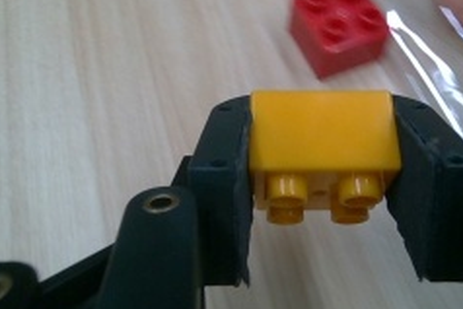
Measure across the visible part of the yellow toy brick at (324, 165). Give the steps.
Actual span ~ 2.6 cm
Endpoints: (324, 92), (324, 208)
Apparent span = 208 - 92 = 116 px
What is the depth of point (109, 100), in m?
0.16
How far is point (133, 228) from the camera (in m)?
0.06
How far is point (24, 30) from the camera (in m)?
0.17
